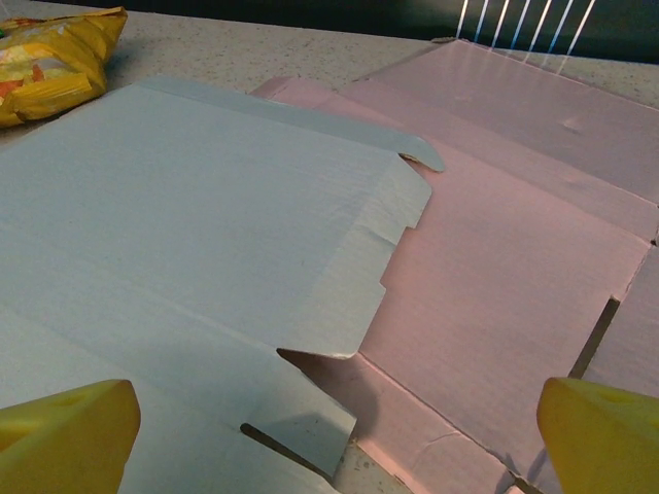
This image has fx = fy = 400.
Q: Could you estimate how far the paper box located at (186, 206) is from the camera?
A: 19.7 cm
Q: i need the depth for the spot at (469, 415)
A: 14.9 cm
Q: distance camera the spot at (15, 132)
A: 26.6 cm
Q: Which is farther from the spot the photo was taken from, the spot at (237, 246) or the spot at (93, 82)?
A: the spot at (93, 82)
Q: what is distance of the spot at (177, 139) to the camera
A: 23.4 cm
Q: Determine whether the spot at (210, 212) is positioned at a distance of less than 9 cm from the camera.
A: no
